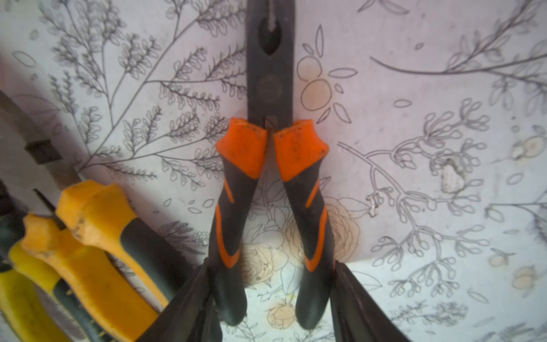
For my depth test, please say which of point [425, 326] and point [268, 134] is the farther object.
Point [425, 326]
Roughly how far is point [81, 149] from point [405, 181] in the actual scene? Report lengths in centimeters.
~15.4 cm
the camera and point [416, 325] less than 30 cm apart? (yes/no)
Yes
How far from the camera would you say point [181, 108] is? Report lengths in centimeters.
~8.4 cm
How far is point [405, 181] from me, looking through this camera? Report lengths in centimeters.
~8.9 cm
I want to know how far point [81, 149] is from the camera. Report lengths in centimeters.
~9.2 cm
